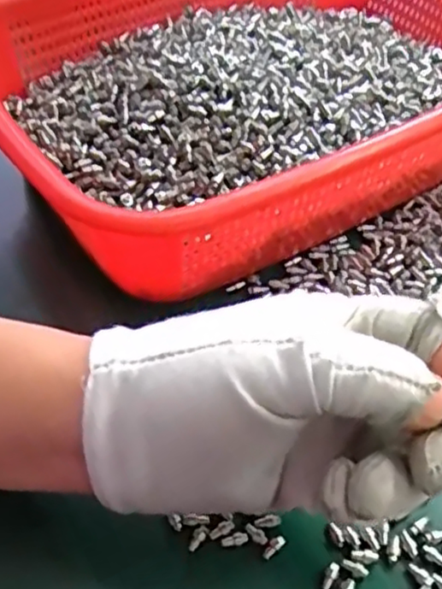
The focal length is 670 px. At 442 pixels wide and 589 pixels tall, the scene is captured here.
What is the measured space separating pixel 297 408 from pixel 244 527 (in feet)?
0.29

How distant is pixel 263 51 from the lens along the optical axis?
377 mm

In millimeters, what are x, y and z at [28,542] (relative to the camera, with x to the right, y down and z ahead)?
(-73, 94, 250)

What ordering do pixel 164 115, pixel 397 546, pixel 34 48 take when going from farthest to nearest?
1. pixel 34 48
2. pixel 164 115
3. pixel 397 546

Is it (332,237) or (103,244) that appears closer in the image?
(103,244)

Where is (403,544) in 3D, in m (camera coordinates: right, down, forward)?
(0.067, 0.092, 0.237)

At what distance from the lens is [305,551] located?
0.24 m

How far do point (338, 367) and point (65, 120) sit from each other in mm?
233

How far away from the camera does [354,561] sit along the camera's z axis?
0.765ft

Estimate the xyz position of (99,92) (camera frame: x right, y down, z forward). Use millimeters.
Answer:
(-63, -105, 361)

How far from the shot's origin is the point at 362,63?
0.39 meters

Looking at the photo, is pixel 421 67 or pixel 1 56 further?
pixel 421 67

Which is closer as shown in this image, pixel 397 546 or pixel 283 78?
pixel 397 546

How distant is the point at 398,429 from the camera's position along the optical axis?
174mm

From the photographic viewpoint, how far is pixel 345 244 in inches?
13.33

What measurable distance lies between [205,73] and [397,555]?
240mm

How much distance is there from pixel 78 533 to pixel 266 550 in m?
0.07

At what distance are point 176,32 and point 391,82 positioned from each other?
4.95 inches

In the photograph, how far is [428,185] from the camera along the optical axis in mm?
357

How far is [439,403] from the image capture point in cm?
17.3

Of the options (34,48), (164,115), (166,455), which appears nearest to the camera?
(166,455)

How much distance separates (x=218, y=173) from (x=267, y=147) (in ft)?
0.10

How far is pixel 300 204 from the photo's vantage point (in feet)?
0.97
